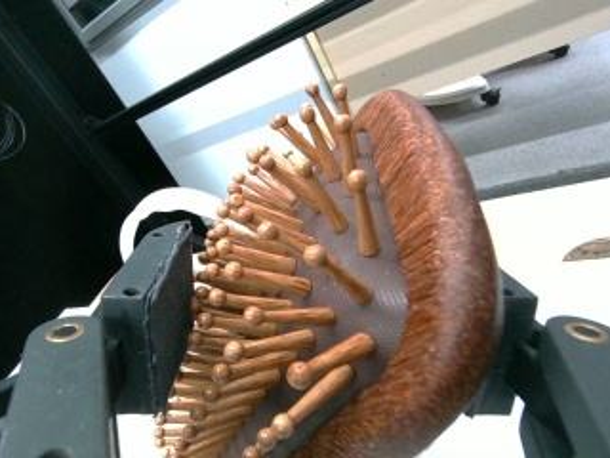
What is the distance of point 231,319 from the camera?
0.100 metres

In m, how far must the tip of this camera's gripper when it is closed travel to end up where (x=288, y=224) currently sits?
0.009

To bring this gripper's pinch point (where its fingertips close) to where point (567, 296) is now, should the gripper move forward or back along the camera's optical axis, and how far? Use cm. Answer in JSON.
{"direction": "forward", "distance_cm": 11.4}

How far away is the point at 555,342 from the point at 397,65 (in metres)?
1.262

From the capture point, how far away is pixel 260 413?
3.74 inches

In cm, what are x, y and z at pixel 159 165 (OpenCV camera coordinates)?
(-50.2, -22.0, 138.2)

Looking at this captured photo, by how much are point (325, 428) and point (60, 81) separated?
145.7 cm

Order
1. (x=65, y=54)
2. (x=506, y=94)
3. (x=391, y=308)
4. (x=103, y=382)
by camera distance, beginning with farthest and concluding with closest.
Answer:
(x=506, y=94), (x=65, y=54), (x=391, y=308), (x=103, y=382)

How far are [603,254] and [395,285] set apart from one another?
0.239 m

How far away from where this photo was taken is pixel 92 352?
0.207 ft

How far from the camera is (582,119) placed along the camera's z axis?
4.405ft

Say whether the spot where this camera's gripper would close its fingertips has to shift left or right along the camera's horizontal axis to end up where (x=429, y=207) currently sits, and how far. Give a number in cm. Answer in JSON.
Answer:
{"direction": "right", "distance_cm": 2.4}

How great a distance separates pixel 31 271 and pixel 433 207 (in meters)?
1.474

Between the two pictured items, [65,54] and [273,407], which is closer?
[273,407]

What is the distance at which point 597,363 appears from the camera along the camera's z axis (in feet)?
0.225

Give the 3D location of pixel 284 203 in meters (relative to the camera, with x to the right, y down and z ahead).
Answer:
(-0.006, -0.008, 0.124)

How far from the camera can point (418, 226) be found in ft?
0.244

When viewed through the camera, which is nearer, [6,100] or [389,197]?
[389,197]

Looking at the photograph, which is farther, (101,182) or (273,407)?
(101,182)

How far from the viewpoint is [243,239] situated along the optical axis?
0.396 feet

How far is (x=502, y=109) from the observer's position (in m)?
1.586

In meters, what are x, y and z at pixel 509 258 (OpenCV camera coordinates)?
(0.136, 0.020, 0.291)

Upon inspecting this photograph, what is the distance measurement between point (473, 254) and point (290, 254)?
0.057 meters

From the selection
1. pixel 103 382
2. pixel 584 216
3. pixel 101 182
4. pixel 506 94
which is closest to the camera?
pixel 103 382

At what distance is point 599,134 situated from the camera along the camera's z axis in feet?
4.120

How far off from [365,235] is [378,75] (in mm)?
1259

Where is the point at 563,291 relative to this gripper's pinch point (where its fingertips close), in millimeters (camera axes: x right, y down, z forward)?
(137, 26, 118)
